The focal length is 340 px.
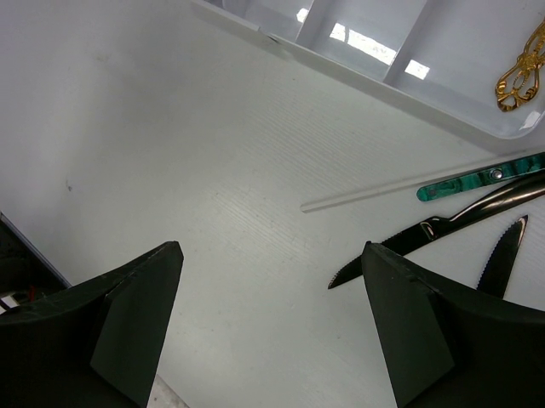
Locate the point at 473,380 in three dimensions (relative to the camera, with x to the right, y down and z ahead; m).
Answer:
(0.041, 0.036, 0.067)

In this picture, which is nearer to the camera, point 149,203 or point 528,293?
point 528,293

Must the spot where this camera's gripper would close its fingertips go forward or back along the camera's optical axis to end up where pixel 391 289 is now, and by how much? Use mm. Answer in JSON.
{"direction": "back", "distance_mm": 37}

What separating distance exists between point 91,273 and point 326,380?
35.7 cm

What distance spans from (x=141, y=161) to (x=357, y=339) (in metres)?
0.317

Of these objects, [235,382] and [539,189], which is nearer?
[539,189]

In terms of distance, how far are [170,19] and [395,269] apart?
377 mm

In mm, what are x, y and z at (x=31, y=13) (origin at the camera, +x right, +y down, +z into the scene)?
(-340, -270, 473)

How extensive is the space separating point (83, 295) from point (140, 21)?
1.299ft

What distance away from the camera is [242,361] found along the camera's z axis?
0.383 meters

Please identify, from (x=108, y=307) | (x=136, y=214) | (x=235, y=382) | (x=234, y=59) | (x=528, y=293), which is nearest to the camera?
(x=108, y=307)

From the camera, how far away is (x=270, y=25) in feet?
1.034

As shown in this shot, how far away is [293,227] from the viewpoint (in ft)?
1.098

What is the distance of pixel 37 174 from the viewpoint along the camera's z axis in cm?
51.3

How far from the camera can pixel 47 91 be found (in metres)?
0.479

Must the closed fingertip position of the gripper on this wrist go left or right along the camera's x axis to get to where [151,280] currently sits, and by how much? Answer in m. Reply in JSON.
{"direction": "left", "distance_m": 0.041}

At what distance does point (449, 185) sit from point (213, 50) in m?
0.263

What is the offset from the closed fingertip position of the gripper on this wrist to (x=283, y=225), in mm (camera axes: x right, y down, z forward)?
(14, 3, 190)

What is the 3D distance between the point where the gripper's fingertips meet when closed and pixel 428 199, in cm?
18.2

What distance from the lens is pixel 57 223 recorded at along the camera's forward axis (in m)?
0.505

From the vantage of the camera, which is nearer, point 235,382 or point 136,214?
point 235,382

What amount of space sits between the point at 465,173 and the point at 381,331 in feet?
0.633

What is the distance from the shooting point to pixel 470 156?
0.261 meters

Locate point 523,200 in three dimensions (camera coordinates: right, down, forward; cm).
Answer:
(18.8, -0.2, 24.6)

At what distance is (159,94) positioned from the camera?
0.388m

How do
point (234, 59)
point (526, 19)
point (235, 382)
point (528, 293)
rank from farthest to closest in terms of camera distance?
point (235, 382)
point (234, 59)
point (528, 293)
point (526, 19)

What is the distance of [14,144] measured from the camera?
1.741ft
